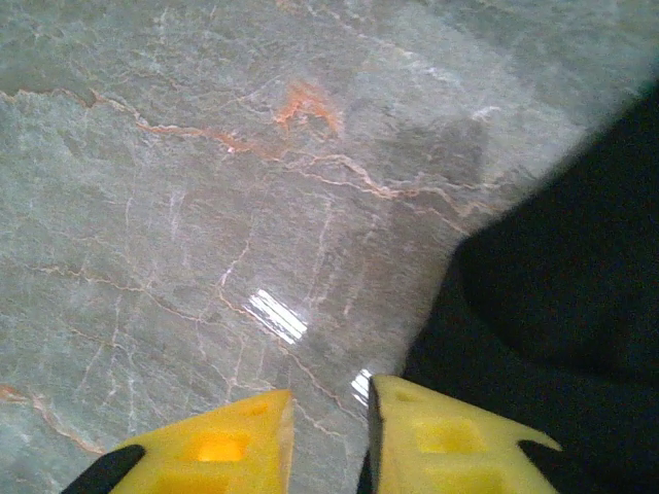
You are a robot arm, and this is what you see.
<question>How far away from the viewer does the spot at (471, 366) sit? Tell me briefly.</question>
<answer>10.7cm, roughly.</answer>
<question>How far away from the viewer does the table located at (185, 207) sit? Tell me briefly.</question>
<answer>12.5cm, roughly.</answer>
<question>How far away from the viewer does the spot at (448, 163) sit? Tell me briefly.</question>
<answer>10.4cm, roughly.</answer>
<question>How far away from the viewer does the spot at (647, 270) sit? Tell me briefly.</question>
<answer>9.3cm, roughly.</answer>
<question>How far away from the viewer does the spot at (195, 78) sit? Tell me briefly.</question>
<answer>11.6cm, roughly.</answer>
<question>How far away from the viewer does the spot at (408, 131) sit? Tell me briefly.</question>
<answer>10.5cm, roughly.</answer>
